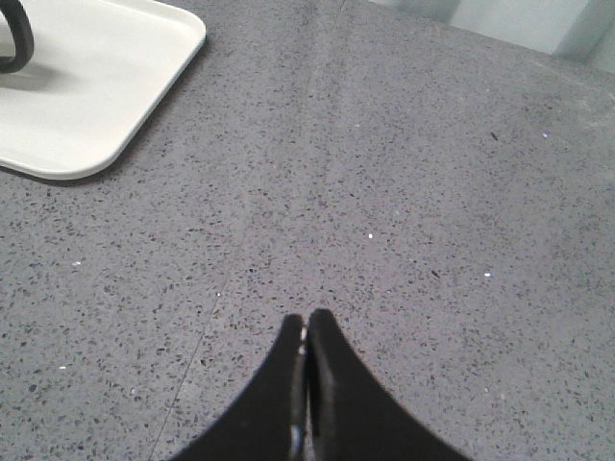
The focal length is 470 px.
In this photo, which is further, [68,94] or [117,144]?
[68,94]

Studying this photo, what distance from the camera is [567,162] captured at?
0.409m

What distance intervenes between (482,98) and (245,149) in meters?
0.247

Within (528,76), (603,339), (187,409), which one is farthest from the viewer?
(528,76)

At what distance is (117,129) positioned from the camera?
32.8 centimetres

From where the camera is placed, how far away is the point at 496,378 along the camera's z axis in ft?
0.859

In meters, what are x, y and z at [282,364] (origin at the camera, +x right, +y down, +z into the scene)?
(-0.004, 0.027, 0.088)

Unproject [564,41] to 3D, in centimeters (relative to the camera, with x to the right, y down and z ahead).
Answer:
(29.0, -19.8, 53.2)

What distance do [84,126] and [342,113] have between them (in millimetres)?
196

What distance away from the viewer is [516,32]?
548 mm

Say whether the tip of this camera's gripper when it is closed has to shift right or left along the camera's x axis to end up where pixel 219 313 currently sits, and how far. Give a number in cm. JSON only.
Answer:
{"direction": "left", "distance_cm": 4.9}

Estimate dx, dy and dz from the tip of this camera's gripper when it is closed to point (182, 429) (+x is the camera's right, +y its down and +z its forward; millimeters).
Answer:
(-58, 63, 99)

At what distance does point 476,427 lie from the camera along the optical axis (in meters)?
0.242

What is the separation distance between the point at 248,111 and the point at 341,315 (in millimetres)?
184

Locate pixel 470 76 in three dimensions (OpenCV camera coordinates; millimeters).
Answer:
(165, -142, 474)

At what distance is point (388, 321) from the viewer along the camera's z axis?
27.3cm

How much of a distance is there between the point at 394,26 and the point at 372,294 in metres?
0.347

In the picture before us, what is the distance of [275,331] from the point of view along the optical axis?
255mm

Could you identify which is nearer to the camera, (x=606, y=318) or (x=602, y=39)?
(x=606, y=318)

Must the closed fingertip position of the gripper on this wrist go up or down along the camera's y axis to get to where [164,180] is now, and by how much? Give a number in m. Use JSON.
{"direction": "up", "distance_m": 0.058}

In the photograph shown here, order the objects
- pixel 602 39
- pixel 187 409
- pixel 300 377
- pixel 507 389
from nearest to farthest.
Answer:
1. pixel 300 377
2. pixel 187 409
3. pixel 507 389
4. pixel 602 39

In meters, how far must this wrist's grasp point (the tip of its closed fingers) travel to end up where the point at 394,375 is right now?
0.151

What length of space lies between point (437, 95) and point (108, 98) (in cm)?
28.3

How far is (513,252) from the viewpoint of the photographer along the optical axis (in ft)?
1.074

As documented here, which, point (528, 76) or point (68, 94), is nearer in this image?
point (68, 94)

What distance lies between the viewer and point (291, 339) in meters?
0.098

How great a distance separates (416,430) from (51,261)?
24.2 cm
